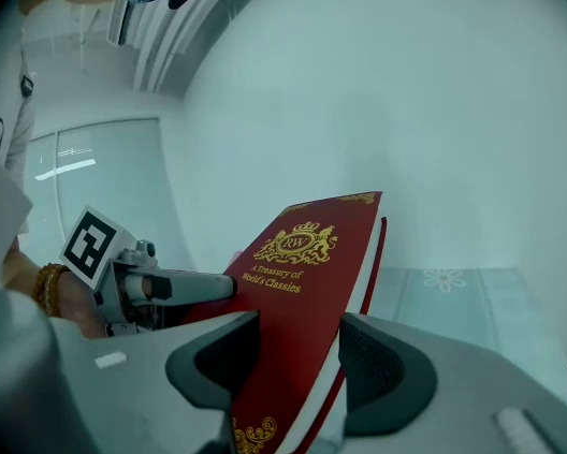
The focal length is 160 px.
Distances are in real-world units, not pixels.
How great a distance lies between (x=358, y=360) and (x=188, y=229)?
6.606 feet

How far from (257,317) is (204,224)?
1946mm

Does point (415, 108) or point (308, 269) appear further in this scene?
point (415, 108)

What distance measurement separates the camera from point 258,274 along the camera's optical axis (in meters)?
0.14

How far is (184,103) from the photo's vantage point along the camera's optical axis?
5.068ft

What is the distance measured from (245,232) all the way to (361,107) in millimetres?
1097

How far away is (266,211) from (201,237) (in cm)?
119.6

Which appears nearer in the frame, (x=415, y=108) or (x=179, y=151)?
(x=415, y=108)

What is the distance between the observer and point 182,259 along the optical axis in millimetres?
1665

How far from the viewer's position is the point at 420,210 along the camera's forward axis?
1.536ft

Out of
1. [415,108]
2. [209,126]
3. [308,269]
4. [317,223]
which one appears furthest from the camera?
[209,126]

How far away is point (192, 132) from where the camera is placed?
1515 millimetres

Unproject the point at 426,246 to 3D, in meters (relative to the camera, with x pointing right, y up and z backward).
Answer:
(0.538, -0.067, -0.473)

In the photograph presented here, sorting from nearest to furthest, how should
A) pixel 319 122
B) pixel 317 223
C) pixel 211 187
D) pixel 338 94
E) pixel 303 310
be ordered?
pixel 303 310
pixel 317 223
pixel 338 94
pixel 319 122
pixel 211 187

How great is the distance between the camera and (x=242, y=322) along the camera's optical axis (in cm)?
7.8

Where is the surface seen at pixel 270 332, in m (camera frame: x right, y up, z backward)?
(-0.011, -0.072, -0.099)

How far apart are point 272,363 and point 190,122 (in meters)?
2.14

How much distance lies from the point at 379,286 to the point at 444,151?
1.782 feet

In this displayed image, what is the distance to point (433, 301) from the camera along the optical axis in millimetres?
353

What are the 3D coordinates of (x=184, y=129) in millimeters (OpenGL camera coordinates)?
(-1197, 1161, -1651)

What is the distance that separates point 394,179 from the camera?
1.666 feet

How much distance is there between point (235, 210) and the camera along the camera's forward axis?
1.29 m

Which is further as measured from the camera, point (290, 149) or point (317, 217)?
point (290, 149)
